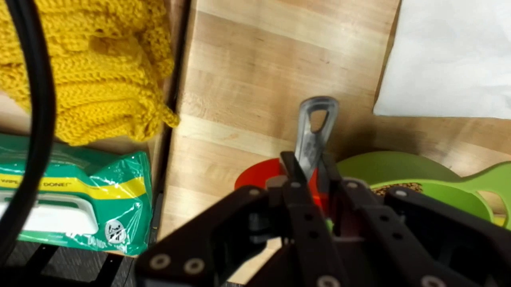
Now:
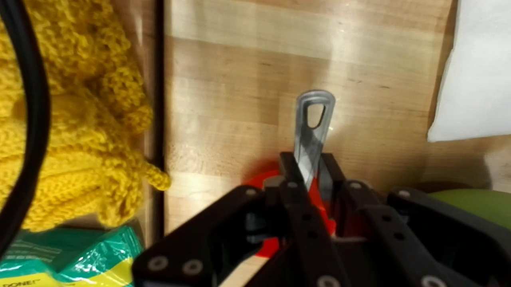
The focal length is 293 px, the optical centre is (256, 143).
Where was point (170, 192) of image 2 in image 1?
[177, 130]
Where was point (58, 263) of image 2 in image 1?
[88, 171]
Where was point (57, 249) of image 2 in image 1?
[87, 162]
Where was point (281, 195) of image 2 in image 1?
on the gripper
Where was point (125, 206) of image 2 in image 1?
[148, 128]
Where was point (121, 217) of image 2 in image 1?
[144, 136]
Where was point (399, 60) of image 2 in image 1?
[357, 50]
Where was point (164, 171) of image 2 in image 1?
[175, 113]
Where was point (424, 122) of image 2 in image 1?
[371, 99]
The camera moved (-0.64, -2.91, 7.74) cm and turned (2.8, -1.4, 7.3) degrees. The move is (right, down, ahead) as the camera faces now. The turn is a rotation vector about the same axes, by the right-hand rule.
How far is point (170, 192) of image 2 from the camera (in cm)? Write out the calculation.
Same point in image 1: (177, 130)
Lens distortion: small
Corrected for the turn = (177, 130) rotated by (-2.8, 1.4, -7.3) degrees = (185, 154)
Disparity in y = 154 - 192 = -38 px
Pixels from centre = 154 - 143 = 11 px
Depth = (focal length * move down - pixels from centre * move ahead) / disparity = (293 * (-2.91) - 11 * 7.74) / (-38) = (-852.63 - 85.14) / (-38) = -937.77 / (-38) = 24.7 cm
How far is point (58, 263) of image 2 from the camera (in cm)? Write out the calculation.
Same point in image 1: (88, 171)
Lens distortion: small
Corrected for the turn = (88, 171) rotated by (-2.8, 1.4, -7.3) degrees = (102, 206)
Disparity in y = 206 - 263 = -57 px
Pixels from centre = 206 - 143 = 63 px
Depth = (focal length * move down - pixels from centre * move ahead) / disparity = (293 * (-2.91) - 63 * 7.74) / (-57) = (-852.63 - 487.62) / (-57) = -1340.25 / (-57) = 23.5 cm
